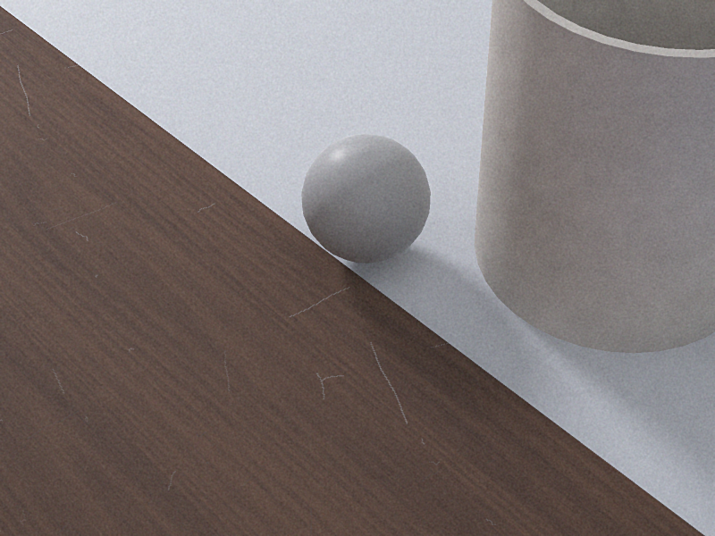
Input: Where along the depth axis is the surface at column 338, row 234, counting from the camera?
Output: 36.5 cm.
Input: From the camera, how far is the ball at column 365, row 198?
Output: 35.9 cm.
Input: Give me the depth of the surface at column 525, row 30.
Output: 30.6 cm.
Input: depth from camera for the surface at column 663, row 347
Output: 36.2 cm.
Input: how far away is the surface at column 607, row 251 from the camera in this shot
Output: 33.5 cm.
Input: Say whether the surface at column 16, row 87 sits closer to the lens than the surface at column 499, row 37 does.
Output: No.
